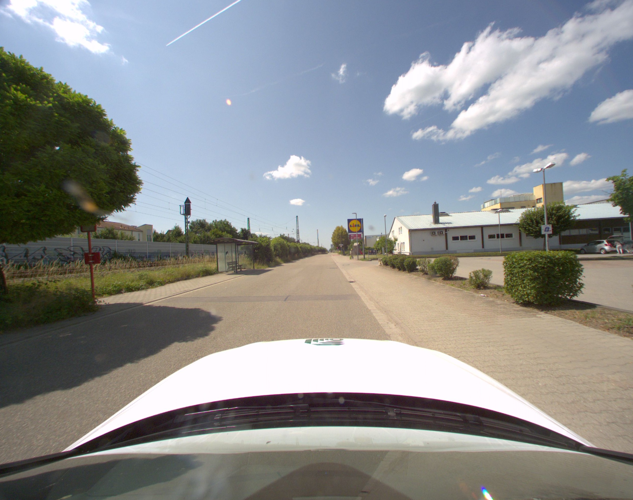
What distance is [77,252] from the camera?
990 inches

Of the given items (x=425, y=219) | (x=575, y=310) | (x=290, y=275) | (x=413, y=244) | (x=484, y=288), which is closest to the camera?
(x=575, y=310)

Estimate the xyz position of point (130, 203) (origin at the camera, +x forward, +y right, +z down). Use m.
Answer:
(7.00, -5.64, -1.33)

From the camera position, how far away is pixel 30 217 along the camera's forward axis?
504 cm

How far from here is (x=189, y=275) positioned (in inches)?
560

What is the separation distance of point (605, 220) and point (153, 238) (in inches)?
3588

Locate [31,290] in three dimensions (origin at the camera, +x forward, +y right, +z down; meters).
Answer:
(6.15, -7.51, 1.08)

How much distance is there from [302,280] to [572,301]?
33.8 ft

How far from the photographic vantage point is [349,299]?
761 cm

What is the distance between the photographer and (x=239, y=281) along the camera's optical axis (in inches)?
542

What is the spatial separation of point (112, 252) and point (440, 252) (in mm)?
43839

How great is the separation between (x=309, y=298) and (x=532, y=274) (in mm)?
5908

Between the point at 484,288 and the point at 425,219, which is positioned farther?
the point at 425,219

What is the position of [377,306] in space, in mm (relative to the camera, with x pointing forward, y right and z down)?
(6794, 1636, 1632)

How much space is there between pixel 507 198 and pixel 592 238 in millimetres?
28244

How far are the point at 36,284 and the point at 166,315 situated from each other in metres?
4.65

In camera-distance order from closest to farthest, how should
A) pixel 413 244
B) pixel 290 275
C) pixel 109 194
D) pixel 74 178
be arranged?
pixel 74 178 → pixel 109 194 → pixel 290 275 → pixel 413 244

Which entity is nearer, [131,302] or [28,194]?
[28,194]

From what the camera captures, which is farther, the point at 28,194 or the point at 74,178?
the point at 74,178

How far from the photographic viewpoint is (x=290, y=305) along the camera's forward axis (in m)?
7.10

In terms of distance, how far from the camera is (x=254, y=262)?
23.6 m

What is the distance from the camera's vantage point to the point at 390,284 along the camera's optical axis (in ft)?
33.6

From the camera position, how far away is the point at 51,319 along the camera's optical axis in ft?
17.7
